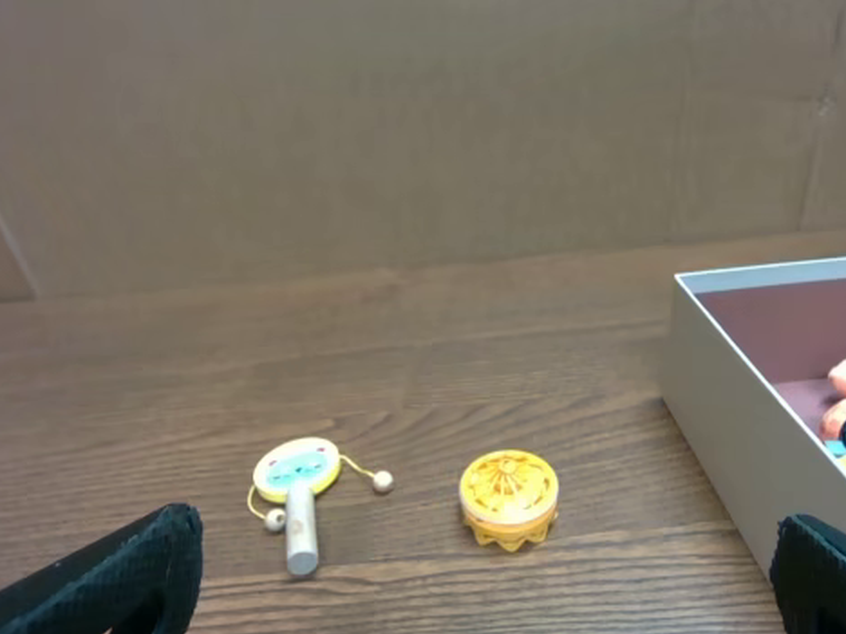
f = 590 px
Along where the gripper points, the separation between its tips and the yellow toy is 15.9cm.
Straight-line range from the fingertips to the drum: 27.1cm.
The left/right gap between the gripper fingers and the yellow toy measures 0.9cm to the right.
